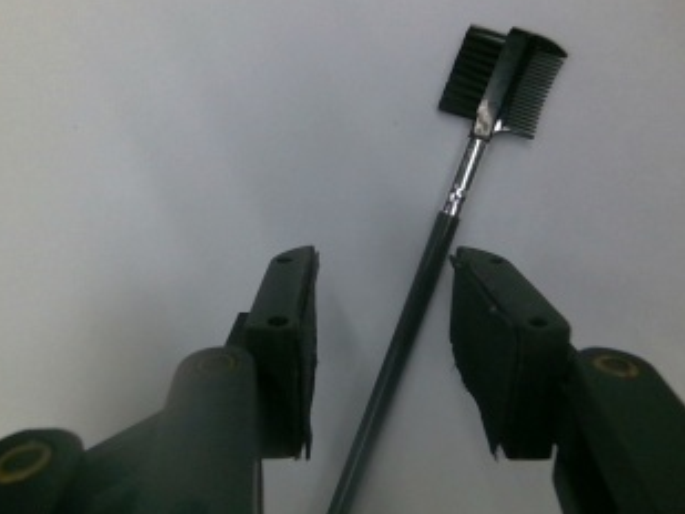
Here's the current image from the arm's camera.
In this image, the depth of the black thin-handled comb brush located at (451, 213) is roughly 4.9 in.
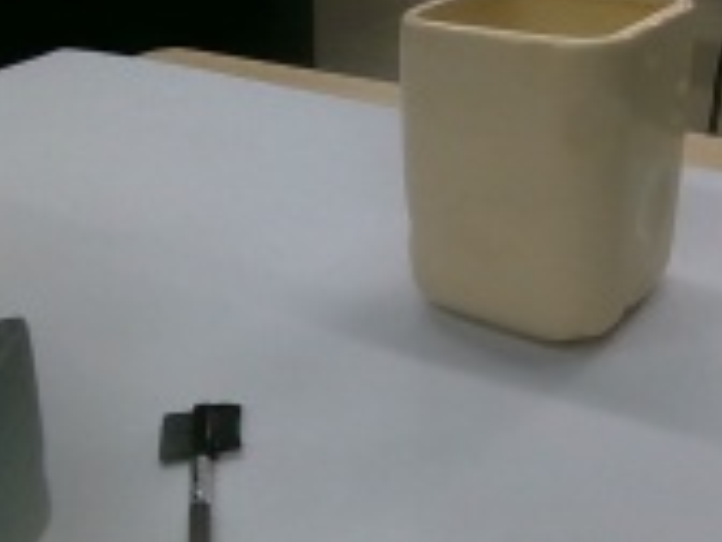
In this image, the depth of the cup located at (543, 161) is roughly 11.5 in.
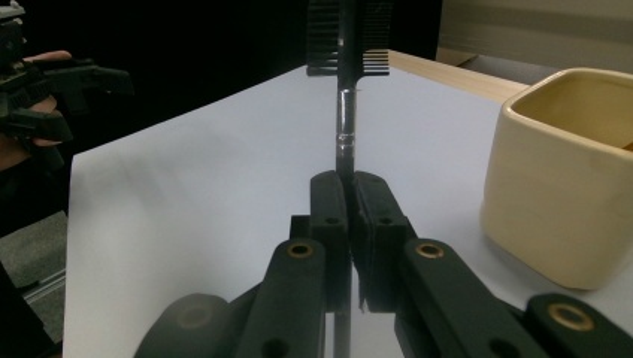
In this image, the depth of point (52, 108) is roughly 13.2 in.
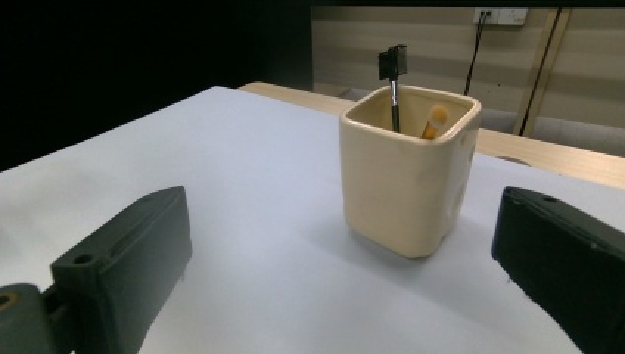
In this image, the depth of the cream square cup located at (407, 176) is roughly 8.1 in.
